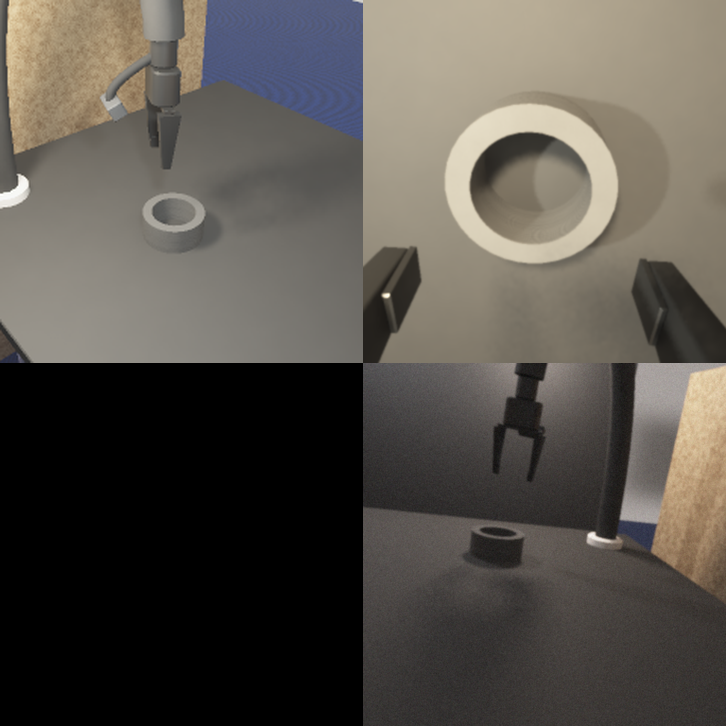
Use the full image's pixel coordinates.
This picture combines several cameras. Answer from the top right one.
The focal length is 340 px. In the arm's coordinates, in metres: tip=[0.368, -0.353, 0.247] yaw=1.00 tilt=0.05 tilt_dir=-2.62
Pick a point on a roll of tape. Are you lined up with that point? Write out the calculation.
Roll of tape: at (519, 224)
Going straight down, the gripper lands at: (546, 132)
Offset right in the image ~ -0.014 m
Offset up in the image ~ -0.063 m
Image right, in the arm's axes = (cos(yaw), sin(yaw)) = (cos(1.00), sin(1.00)) = (0.540, 0.841)
Image up, in the arm's axes = (-sin(yaw), cos(yaw)) = (-0.841, 0.540)
Move = offset right * image right + offset up * image up = -0.014 * (0.540, 0.841) + (-0.063) * (-0.841, 0.540) = (0.045, -0.046) m
New position = tip + move = (0.368, -0.353) + (0.045, -0.046) = (0.413, -0.399) m
Distance to move = sqrt(0.045**2 + (-0.046)**2) = 0.064 m
Lined up (within 0.02 m)? 0.064 >= 0.02, so no
